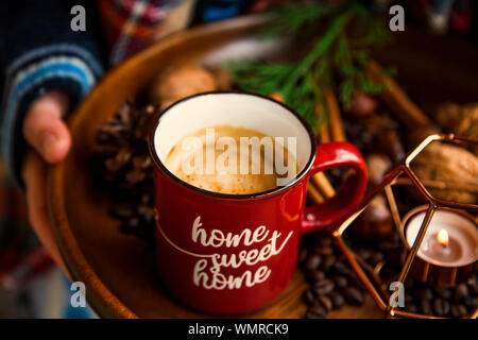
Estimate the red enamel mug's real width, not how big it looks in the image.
86 mm
